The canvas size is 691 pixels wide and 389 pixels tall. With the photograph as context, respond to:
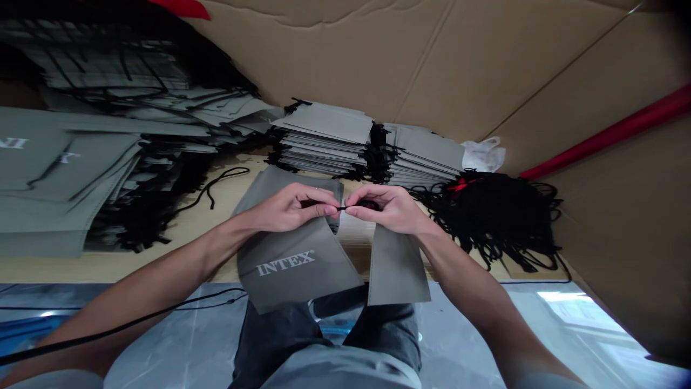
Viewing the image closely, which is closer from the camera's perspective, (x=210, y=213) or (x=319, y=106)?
(x=210, y=213)

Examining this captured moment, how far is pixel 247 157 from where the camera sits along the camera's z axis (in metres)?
0.461

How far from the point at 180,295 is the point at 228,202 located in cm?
20.6

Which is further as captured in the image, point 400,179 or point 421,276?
point 400,179

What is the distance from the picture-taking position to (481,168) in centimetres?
57.1

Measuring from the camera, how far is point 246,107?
14.80 inches

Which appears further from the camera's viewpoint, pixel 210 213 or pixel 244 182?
pixel 244 182

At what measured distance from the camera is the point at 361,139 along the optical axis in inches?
13.90

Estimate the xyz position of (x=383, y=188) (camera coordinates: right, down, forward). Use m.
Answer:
(0.056, -0.012, 0.233)

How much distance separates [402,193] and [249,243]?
10.41 inches

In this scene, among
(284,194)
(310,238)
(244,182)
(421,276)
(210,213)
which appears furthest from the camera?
(244,182)

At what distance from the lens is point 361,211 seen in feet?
0.740

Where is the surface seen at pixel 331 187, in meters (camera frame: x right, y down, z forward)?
(-0.030, -0.025, 0.407)

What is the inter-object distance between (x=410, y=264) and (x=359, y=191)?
0.650 ft

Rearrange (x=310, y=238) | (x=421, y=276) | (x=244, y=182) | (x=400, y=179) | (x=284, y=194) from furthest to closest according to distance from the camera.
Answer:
1. (x=400, y=179)
2. (x=244, y=182)
3. (x=421, y=276)
4. (x=310, y=238)
5. (x=284, y=194)

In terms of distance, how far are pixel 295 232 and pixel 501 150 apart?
0.699m

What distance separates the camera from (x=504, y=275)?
1.120 feet

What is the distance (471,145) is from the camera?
0.551m

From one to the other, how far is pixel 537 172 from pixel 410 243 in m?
0.414

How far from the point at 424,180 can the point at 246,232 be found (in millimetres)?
430

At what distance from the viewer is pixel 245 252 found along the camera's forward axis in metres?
0.276

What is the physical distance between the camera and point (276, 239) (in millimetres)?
260

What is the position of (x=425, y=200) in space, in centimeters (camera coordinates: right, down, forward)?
(21.8, 1.7, 45.0)
